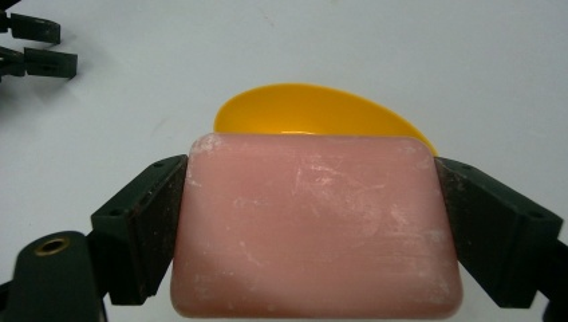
Input: Could you estimate how far the bowl at (308, 112) is from the camera? [centimetres] Round it.
Output: 18 cm.
